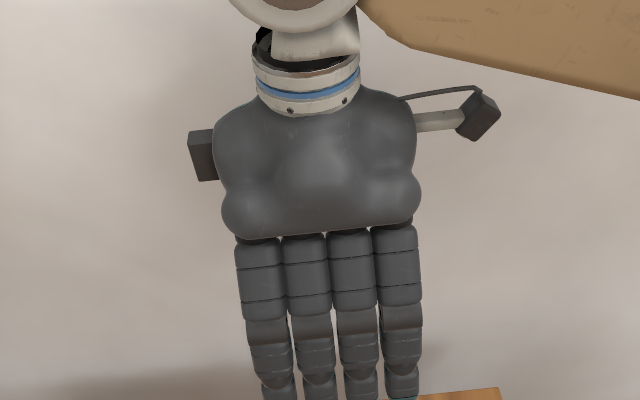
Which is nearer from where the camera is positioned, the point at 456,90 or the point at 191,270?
the point at 456,90

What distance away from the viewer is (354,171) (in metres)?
0.30

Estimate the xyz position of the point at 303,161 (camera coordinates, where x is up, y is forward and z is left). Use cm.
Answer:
(2.1, 29.8, 0.9)

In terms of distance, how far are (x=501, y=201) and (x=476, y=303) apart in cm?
17.9

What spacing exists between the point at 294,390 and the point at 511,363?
529 mm

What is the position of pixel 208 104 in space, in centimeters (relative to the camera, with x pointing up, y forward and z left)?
(7.8, 45.2, 9.2)

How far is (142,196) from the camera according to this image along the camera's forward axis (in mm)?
517

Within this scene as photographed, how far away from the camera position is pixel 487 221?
0.58m

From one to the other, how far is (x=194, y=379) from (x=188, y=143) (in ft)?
1.71

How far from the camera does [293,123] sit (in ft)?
0.99

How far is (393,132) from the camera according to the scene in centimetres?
32.1

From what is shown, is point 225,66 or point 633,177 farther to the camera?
point 633,177

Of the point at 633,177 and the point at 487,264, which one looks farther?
the point at 487,264

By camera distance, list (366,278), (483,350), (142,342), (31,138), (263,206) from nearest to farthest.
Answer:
1. (263,206)
2. (366,278)
3. (31,138)
4. (142,342)
5. (483,350)

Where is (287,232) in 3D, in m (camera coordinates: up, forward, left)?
(-0.019, 0.321, 0.019)

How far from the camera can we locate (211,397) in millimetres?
800

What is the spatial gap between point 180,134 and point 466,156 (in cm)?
26.0

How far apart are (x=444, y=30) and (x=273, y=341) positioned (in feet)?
0.68

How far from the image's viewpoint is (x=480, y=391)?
2.118ft

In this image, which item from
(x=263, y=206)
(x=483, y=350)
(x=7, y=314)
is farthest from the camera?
(x=483, y=350)

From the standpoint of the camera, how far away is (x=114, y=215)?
1.742 ft

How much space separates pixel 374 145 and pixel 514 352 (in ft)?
1.88

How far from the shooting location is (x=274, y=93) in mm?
294
